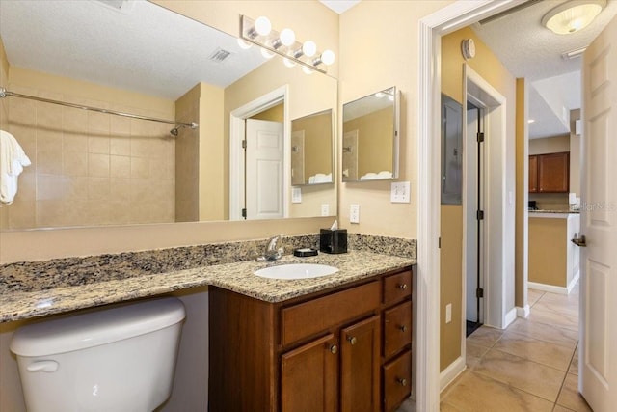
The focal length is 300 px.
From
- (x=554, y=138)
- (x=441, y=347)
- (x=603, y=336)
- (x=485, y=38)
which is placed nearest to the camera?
(x=603, y=336)

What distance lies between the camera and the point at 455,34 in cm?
204

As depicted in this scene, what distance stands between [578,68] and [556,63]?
13.8 inches

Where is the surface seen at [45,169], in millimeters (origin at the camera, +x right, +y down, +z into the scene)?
(-942, -131, 1094)

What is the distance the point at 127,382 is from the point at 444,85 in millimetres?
2200

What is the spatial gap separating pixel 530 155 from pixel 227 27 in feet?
22.5

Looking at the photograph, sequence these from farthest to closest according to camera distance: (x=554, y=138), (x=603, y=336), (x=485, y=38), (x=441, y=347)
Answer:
(x=554, y=138), (x=485, y=38), (x=441, y=347), (x=603, y=336)

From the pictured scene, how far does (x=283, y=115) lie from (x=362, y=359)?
4.52 feet

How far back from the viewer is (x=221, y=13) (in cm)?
151

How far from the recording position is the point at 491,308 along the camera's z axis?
2.81m

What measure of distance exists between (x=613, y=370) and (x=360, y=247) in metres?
1.32

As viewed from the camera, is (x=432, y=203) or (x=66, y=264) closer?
(x=66, y=264)

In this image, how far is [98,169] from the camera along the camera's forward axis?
1197 mm

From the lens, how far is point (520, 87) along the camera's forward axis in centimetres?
308

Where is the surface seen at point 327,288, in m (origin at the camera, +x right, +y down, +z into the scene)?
(0.07, 0.30, 1.13)

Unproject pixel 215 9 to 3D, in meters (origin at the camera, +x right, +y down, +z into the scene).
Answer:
(-0.46, -0.96, 1.50)

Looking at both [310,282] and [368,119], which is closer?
[310,282]

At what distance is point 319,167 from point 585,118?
5.15ft

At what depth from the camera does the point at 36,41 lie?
1099 millimetres

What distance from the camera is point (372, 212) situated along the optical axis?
184 cm

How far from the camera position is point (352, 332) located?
49.4 inches

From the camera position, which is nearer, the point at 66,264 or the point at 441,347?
the point at 66,264

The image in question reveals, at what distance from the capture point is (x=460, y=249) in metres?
2.11
